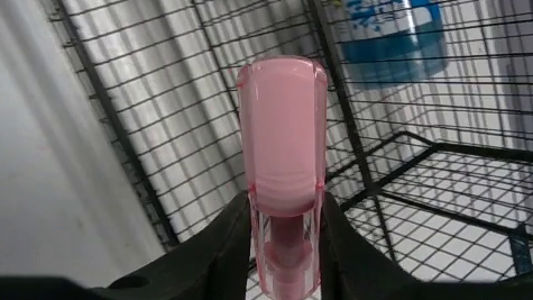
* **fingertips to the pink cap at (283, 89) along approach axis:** 1.7 cm.
